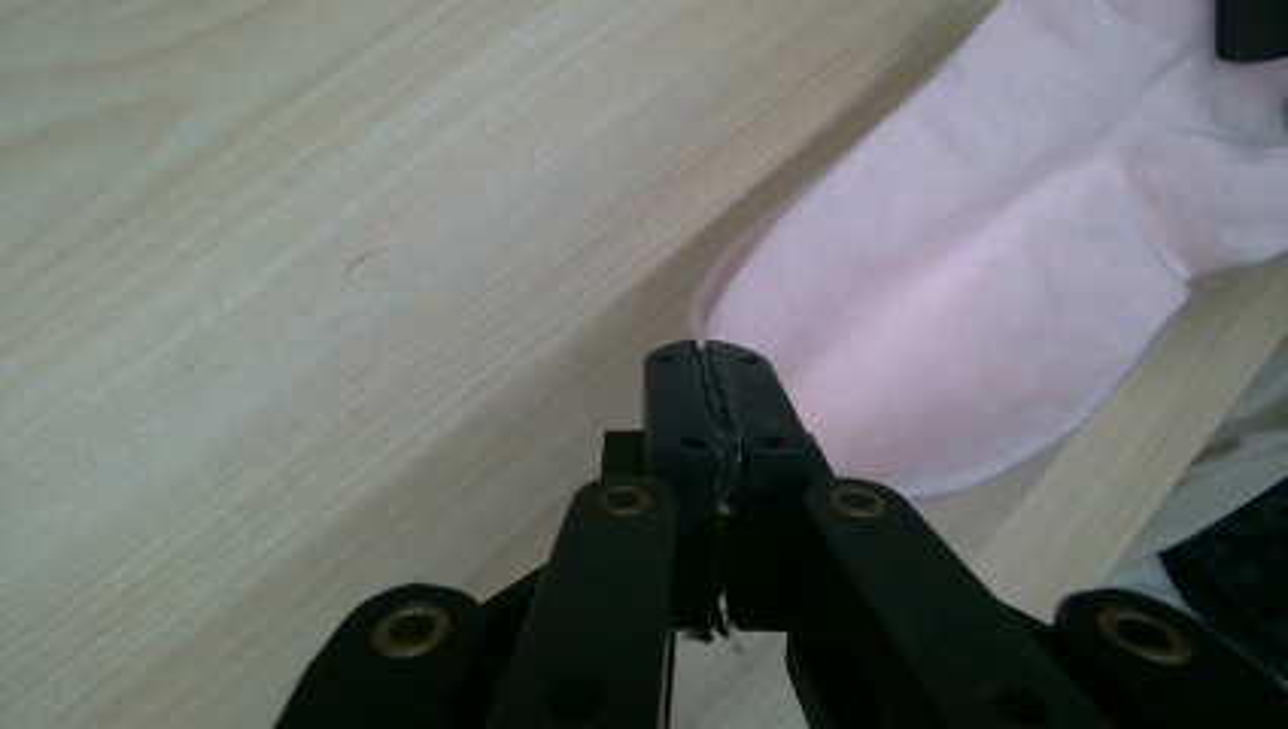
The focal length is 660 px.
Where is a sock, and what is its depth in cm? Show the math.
Position in the image: (988, 259)
Opposite edges: (903, 107), (1141, 354)
Size in pixels = √((1141 - 903)² + (354 - 107)²) = 343 px
Physical size ≈ 8.5 cm
Distance = focal length · physical size / size in pixels = 660 · 8.5 / 343 = 16.4 cm
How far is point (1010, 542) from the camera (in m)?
0.163
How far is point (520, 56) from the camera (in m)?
0.176
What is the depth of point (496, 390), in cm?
15.3
